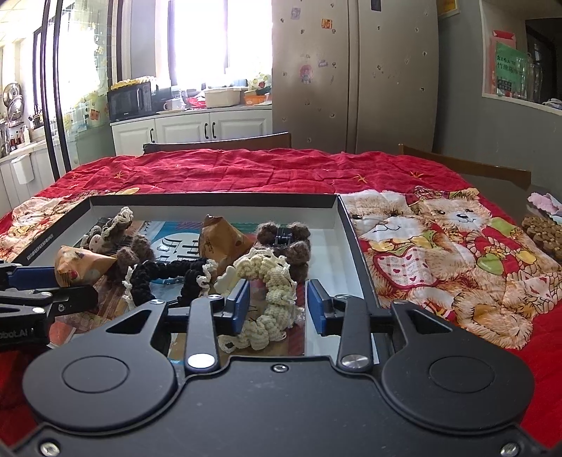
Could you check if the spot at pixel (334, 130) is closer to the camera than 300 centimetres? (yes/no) yes
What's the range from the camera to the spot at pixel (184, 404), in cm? Estimated at 4.0 centimetres.
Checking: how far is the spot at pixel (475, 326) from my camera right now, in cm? About 14.9 centimetres from the camera.
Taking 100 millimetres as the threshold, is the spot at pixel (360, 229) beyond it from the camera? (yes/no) yes
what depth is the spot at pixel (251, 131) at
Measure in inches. Roughly 66.7 inches.
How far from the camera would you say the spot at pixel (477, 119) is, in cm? Estimated at 90.0 centimetres.
